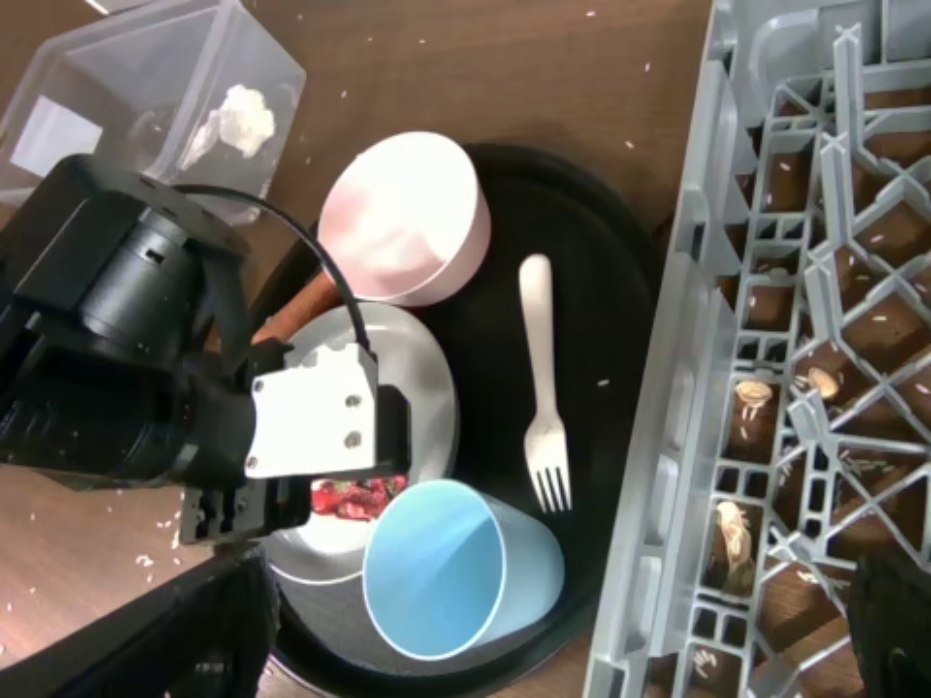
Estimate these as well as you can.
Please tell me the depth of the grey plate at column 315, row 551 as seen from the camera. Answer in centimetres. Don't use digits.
forty-one centimetres
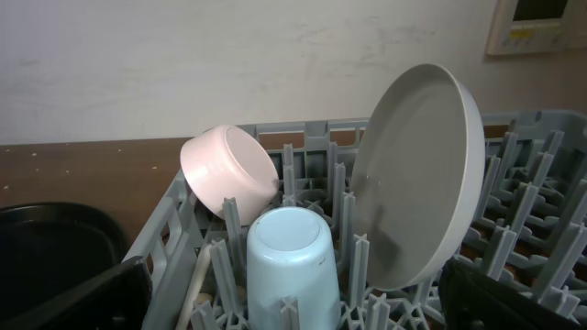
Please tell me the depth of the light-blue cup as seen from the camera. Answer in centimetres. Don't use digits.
nineteen centimetres
